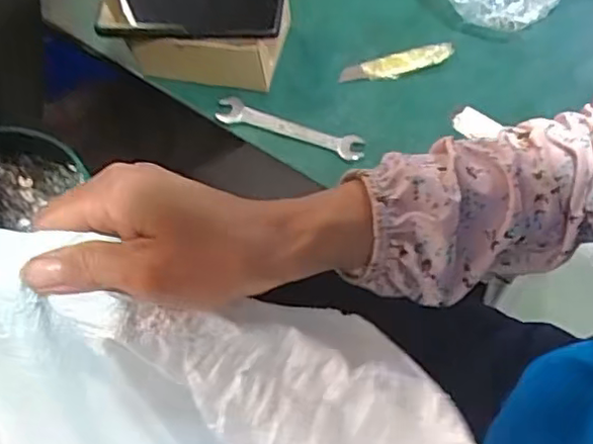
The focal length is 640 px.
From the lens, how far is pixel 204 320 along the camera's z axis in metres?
0.308

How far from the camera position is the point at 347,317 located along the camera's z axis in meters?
0.338

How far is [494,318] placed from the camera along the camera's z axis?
1.871ft

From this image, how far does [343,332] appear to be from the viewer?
333 mm

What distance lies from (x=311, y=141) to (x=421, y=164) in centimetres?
23.8

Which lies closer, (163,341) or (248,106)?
(163,341)

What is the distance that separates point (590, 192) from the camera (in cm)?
32.7

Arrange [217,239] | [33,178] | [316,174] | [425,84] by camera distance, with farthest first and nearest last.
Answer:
[425,84] → [316,174] → [33,178] → [217,239]

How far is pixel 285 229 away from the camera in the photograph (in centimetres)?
29.6

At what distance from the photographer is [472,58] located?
63.0 cm

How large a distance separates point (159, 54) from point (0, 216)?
201 millimetres

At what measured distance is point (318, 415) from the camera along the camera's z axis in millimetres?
339

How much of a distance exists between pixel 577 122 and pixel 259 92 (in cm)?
31.8

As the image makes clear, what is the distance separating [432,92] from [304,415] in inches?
15.08

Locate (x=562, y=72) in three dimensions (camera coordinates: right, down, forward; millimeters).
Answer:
(267, -151, 623)

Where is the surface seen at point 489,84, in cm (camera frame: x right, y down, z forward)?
(19.1, -13.6, 62.1)

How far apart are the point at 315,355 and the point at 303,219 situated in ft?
0.234

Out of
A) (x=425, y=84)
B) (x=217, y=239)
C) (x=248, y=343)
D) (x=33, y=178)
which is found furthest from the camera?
(x=425, y=84)

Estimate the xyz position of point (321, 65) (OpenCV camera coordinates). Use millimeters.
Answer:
(25, -151, 626)

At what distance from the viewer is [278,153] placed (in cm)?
56.9

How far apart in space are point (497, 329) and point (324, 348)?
295 mm

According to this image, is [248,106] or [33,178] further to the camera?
[248,106]

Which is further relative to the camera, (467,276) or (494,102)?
(494,102)
